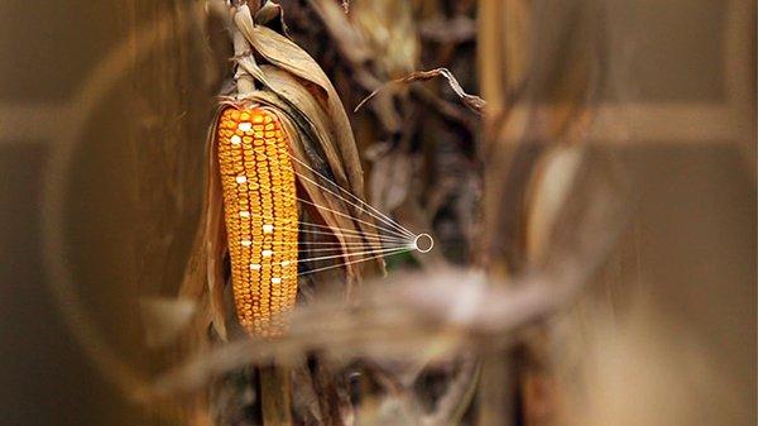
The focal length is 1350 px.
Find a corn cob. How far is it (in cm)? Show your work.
Position in the image: (259, 215)
Edges: (249, 109), (269, 334)
Size in the image = √((269 − 249)² + (334 − 109)²) = 226 px
True size ≈ 17.5 cm
Depth = focal length × true size / size in the image = 1350 × 17.5 / 226 = 104.5 cm
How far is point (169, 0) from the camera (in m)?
1.056
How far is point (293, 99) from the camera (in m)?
1.033
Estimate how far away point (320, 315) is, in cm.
106.1
